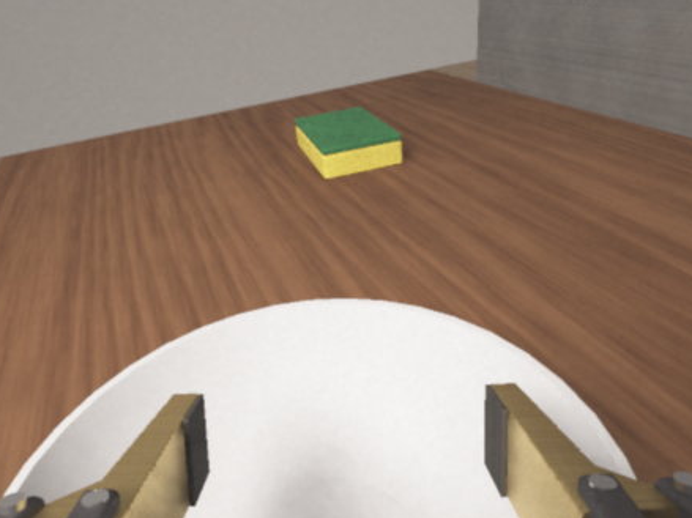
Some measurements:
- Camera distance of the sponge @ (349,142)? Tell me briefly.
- I'd say 44.4 cm.
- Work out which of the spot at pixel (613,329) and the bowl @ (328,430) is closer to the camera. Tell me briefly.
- Closer: the bowl @ (328,430)
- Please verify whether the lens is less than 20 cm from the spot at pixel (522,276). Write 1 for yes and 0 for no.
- 0
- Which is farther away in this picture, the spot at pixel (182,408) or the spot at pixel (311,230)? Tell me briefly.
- It's the spot at pixel (311,230).
